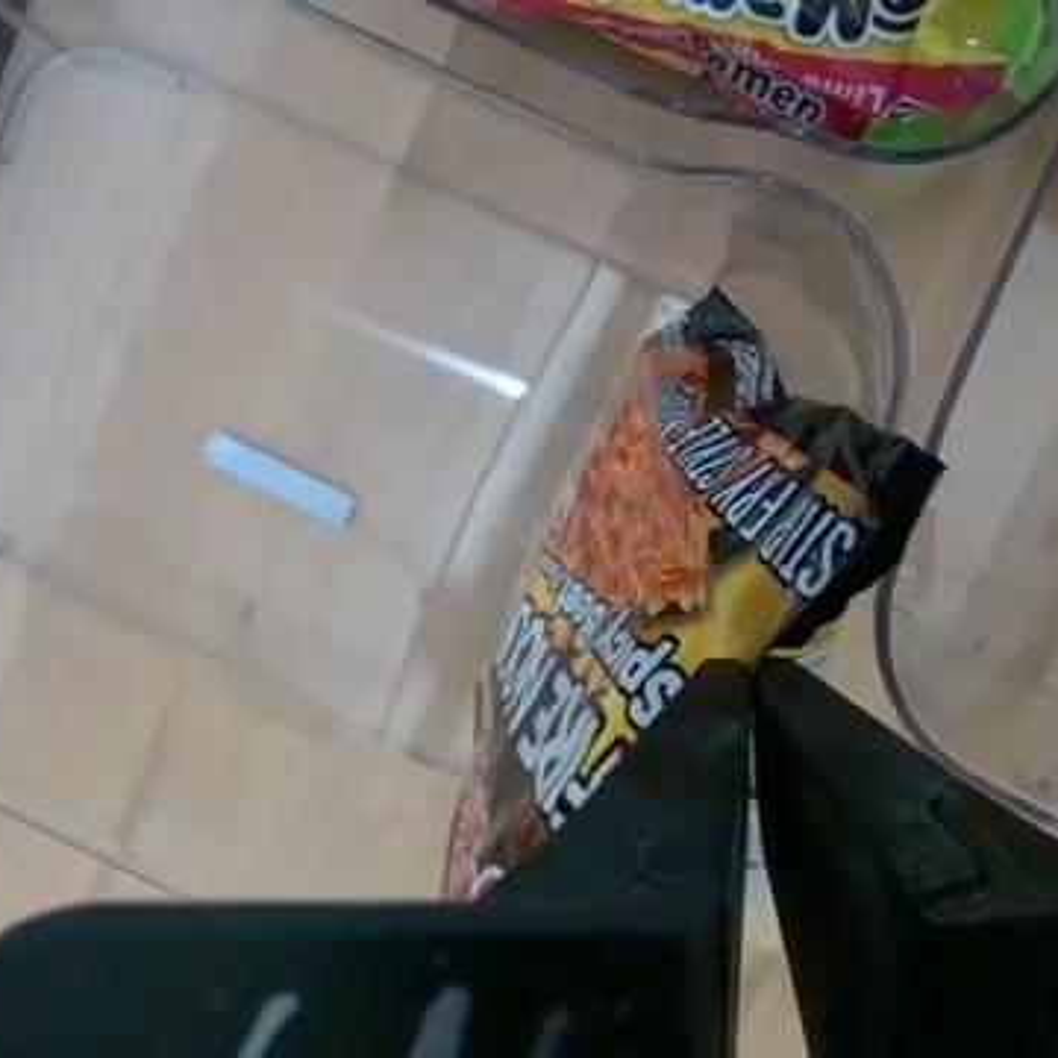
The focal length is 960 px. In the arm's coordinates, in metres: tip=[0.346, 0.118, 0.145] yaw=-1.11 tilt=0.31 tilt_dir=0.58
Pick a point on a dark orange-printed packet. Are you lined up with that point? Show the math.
Dark orange-printed packet: at (656, 601)
Going straight down, the gripper lands at: (730, 588)
Offset right in the image ~ -0.012 m
Offset up in the image ~ 0.009 m
Image right, in the arm's axes = (cos(yaw), sin(yaw)) = (cos(-1.11), sin(-1.11)) = (0.445, -0.896)
Image up, in the arm's axes = (-sin(yaw), cos(yaw)) = (0.896, 0.445)
Move = offset right * image right + offset up * image up = -0.012 * (0.445, -0.896) + 0.009 * (0.896, 0.445) = (0.003, 0.015) m
Target = tip + move = (0.346, 0.118) + (0.003, 0.015) = (0.349, 0.133) m
Length of the move = sqrt(0.003**2 + 0.015**2) = 0.015 m
Lined up (within 0.02 m)? 0.015 < 0.02, so yes
